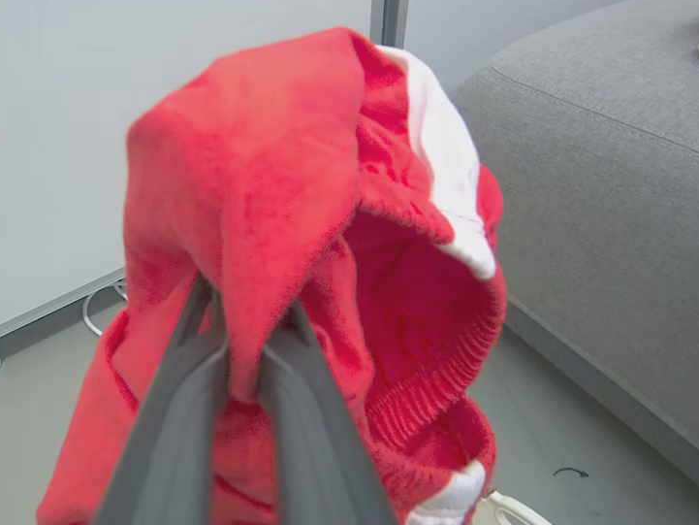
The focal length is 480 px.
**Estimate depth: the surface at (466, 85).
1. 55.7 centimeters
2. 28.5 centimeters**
1

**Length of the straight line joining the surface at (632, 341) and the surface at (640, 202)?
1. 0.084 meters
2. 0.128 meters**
2

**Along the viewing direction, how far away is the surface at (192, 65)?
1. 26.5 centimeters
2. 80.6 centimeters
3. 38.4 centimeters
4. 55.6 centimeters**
4

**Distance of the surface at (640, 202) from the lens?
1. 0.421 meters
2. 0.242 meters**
1

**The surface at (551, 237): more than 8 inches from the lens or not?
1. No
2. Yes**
2

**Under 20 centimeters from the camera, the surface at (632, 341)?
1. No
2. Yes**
1

